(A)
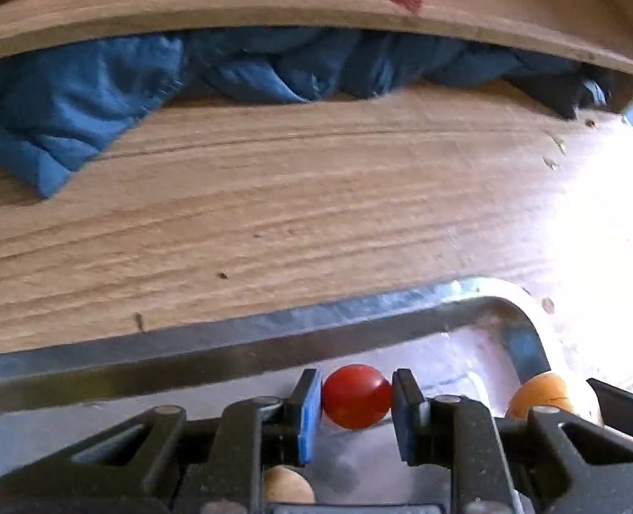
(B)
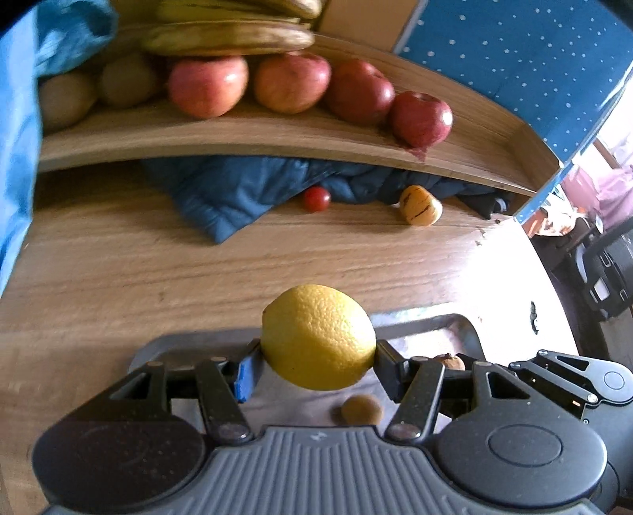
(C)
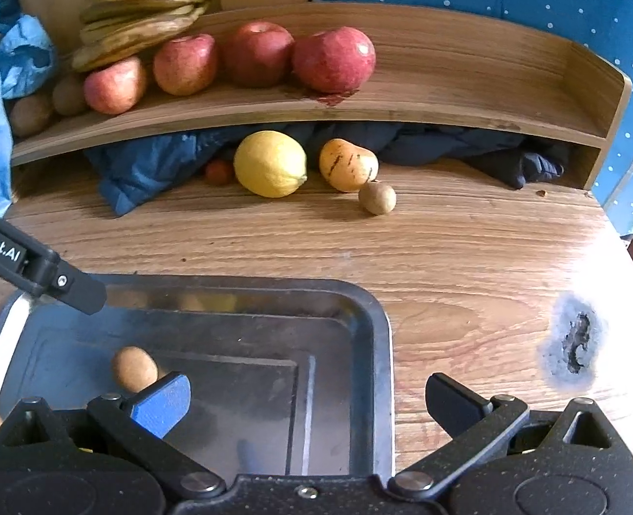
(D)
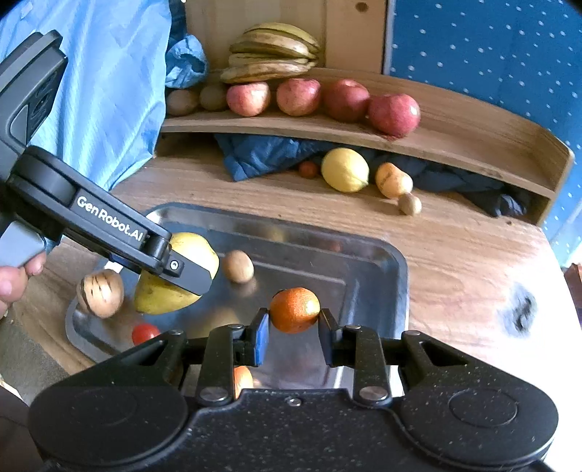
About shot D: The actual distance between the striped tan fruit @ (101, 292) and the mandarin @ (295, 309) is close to 17.2cm.
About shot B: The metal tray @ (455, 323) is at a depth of 25.8cm.
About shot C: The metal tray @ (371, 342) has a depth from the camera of 20.1cm.
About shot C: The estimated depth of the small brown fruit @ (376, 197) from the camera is 27.2cm.
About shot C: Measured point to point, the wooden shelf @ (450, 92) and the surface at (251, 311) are 25.7cm apart.
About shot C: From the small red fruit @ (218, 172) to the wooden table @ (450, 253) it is 20.8cm.
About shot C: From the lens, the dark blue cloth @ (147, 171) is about 30.3cm away.
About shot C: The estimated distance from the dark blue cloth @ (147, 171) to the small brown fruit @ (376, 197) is 20.4cm.
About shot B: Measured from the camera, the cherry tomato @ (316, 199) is 26.7cm away.
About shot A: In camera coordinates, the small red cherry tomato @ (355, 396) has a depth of 14.2cm.
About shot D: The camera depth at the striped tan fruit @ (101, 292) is 18.5cm.
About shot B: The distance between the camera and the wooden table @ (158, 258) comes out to 20.4cm.
